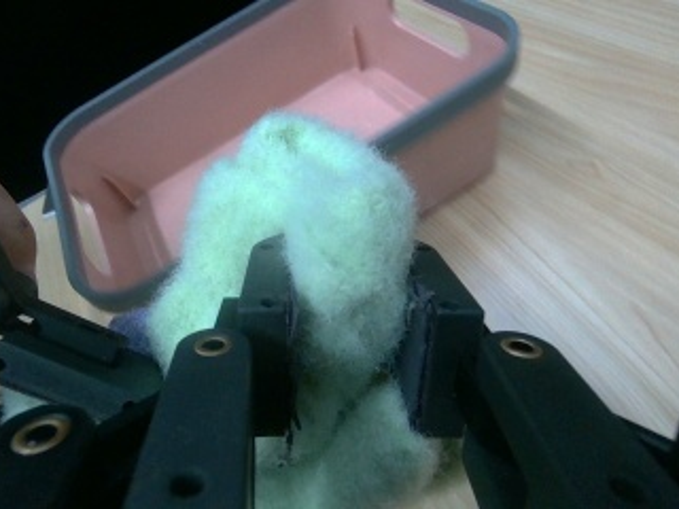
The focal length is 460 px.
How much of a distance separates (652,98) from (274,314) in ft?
1.10

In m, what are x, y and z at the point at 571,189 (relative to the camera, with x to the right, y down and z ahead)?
(0.137, -0.038, 0.288)

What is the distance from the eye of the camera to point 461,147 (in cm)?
26.9

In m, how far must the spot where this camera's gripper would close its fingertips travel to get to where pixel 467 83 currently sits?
0.17

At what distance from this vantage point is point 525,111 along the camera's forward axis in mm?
332

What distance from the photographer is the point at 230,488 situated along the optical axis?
0.146 feet

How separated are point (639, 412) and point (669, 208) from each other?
11.8cm

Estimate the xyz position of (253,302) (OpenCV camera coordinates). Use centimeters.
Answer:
(-1.4, 0.8, 7.4)

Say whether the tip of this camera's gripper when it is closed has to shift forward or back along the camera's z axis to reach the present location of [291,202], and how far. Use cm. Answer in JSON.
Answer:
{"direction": "back", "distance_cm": 2.4}

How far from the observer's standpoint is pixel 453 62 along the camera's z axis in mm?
308

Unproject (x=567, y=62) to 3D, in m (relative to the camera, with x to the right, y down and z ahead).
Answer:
(0.164, -0.139, 0.350)

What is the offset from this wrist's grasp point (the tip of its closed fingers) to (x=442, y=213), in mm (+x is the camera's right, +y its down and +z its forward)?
(66, -35, 187)

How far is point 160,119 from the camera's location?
1.130 ft

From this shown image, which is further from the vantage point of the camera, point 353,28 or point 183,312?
point 353,28

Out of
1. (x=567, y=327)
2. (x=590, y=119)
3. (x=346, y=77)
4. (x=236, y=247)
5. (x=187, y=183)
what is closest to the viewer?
(x=236, y=247)

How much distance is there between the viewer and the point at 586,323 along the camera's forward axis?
0.790ft

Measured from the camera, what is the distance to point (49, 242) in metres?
0.37

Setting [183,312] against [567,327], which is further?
[567,327]

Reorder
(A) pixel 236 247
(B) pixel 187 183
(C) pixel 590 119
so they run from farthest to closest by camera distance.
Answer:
(B) pixel 187 183 > (C) pixel 590 119 > (A) pixel 236 247

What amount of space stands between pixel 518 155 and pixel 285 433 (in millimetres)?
280

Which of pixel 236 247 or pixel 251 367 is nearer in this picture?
pixel 251 367

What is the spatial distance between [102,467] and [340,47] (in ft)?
1.28

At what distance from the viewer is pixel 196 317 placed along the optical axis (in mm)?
91

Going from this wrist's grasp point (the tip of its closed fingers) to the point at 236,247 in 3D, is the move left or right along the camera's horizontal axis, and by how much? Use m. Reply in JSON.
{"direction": "left", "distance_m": 0.018}

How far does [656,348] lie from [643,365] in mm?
11

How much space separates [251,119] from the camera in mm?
384
